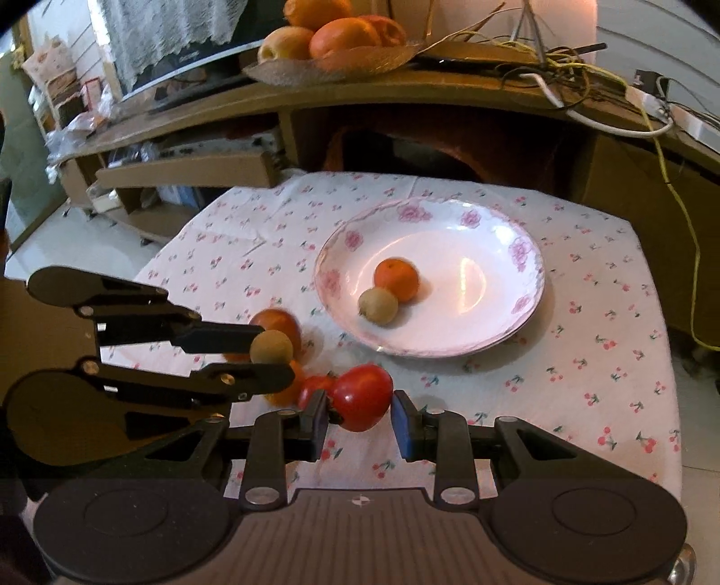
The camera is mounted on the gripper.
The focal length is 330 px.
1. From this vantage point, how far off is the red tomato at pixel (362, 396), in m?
0.135 meters
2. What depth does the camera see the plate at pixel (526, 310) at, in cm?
20.8 centimeters
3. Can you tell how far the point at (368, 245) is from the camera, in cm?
30.7 centimeters
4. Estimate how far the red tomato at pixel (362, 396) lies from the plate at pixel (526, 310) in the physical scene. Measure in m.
0.139 meters
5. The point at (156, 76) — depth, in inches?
23.4 inches
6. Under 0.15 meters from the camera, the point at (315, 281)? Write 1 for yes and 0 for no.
0
